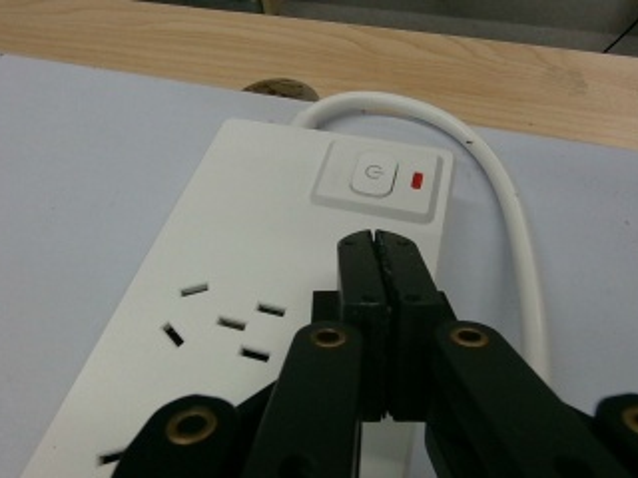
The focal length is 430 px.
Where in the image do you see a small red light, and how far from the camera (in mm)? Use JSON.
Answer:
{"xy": [417, 180], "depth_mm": 137}

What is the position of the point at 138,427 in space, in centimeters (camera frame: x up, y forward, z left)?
(-4.5, 10.4, 4.3)

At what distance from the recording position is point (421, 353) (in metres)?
0.074

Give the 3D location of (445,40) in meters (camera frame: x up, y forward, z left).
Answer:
(0.119, 0.255, -0.076)

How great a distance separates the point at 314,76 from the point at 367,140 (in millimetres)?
114

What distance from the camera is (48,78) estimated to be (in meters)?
0.226

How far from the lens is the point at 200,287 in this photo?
4.88 inches

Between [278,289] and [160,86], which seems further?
[160,86]

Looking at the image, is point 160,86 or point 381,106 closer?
point 381,106

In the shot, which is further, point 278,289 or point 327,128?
point 327,128

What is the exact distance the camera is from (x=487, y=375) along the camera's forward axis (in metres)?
0.060

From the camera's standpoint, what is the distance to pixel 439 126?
7.14 inches

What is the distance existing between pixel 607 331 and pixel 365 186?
3.48 inches

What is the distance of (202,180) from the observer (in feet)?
0.482

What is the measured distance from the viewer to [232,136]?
0.516 ft

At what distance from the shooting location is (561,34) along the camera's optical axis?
1.254 meters

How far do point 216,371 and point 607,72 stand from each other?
9.92 inches

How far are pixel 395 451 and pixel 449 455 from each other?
0.75 inches
